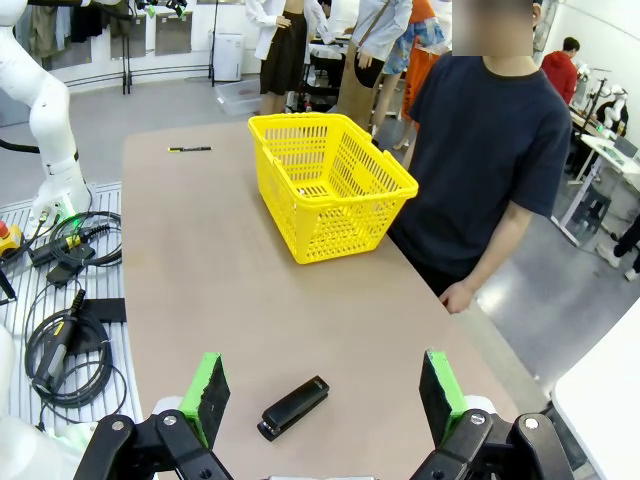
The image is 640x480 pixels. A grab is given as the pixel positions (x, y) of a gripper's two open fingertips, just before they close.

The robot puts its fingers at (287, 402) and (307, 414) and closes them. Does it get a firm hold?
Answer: No

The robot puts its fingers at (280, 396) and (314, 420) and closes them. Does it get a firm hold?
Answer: Yes

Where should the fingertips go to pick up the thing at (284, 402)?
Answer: [[280, 392], [307, 429]]

